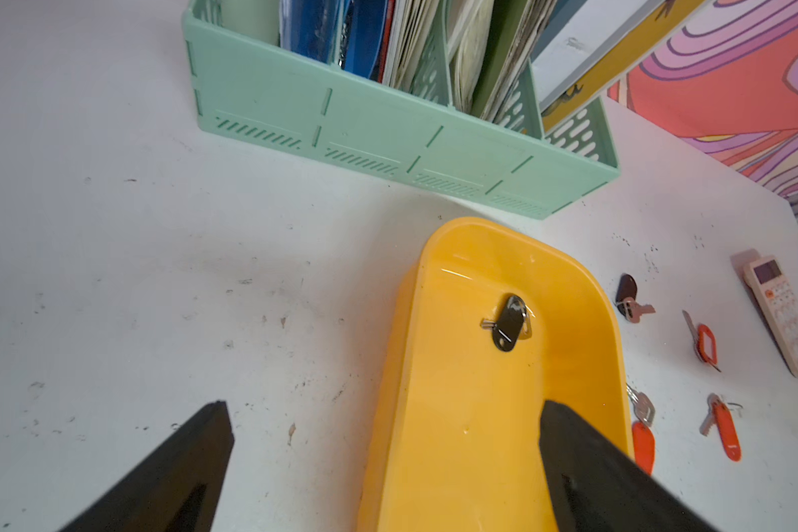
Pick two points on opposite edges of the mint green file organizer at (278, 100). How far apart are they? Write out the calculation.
Actual size ≈ 32.8 cm
Edge pixels: (183, 32), (615, 153)
Apparent size = √((615 − 183)² + (153 − 32)²) = 449 px
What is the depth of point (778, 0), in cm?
40.6
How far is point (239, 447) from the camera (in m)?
0.19
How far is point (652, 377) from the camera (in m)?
0.33
